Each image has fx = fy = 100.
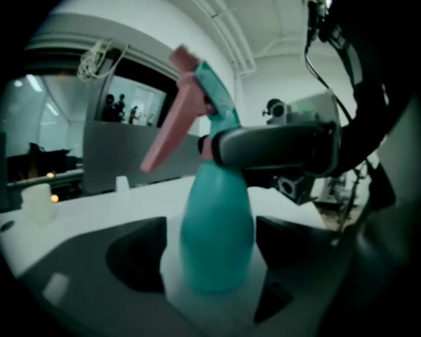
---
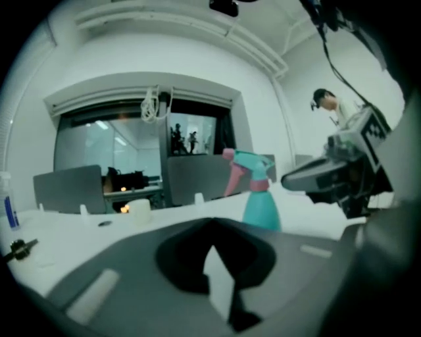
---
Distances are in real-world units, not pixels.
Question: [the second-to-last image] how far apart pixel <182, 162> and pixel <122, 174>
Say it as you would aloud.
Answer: Twenty-nine centimetres

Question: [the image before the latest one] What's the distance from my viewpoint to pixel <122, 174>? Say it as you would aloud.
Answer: Twenty-nine centimetres

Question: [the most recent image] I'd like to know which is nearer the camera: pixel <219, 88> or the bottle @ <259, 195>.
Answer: The bottle @ <259, 195>

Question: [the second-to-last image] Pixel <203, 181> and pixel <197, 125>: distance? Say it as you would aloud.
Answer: Eighty-nine centimetres

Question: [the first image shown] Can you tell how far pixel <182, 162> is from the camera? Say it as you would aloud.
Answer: Fifty-one centimetres

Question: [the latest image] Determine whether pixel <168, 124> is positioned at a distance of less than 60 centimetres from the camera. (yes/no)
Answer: No

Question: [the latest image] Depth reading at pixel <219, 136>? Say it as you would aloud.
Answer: One hundred twenty-nine centimetres

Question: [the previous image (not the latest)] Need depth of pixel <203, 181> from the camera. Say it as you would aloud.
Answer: Seven centimetres

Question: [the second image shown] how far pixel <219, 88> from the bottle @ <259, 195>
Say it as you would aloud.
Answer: One hundred thirteen centimetres

